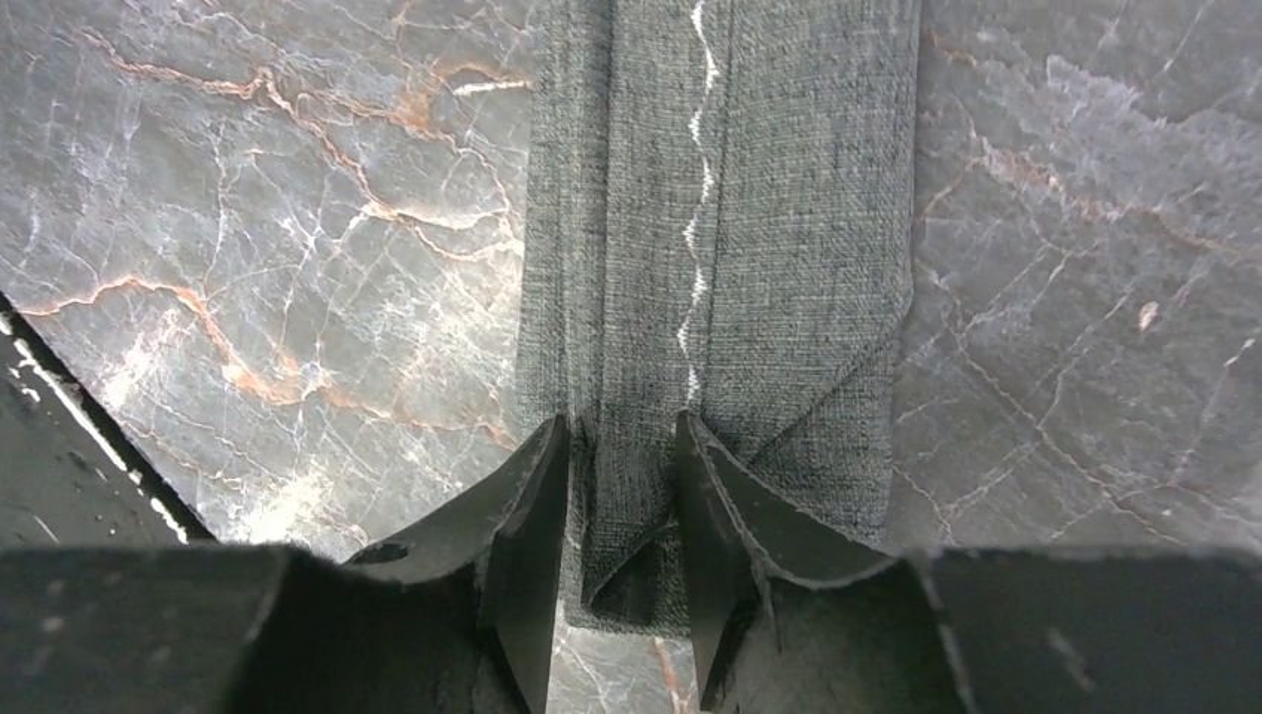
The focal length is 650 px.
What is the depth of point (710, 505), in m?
0.096
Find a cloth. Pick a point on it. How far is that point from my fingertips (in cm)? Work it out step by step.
Where the fingertips would meet: at (620, 431), depth ≈ 15.0 cm
Cloth: at (716, 275), depth ≈ 15.1 cm
Forward = object depth - fingertip depth = 15.1 - 15.0 = 0.1 cm
Right of the fingertips ≈ 2.2 cm
Down from the fingertips ≈ -3.6 cm
Distance = √(forward² + right² + down²) = √(0.1² + 2.2² + (-3.6)²) = 4.2 cm
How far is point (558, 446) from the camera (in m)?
0.125
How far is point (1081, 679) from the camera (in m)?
0.030
